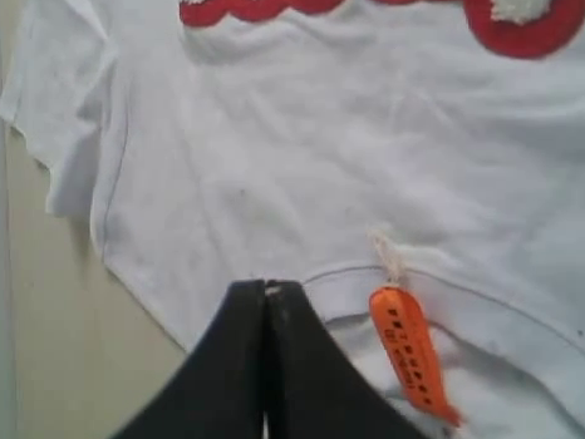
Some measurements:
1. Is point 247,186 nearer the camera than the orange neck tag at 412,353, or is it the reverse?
orange neck tag at 412,353
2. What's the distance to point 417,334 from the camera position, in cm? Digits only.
22.3
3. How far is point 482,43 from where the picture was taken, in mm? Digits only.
202
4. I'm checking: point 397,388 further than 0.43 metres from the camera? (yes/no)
no
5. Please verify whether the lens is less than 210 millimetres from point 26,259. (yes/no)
no
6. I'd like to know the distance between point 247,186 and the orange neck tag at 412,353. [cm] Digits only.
11.3
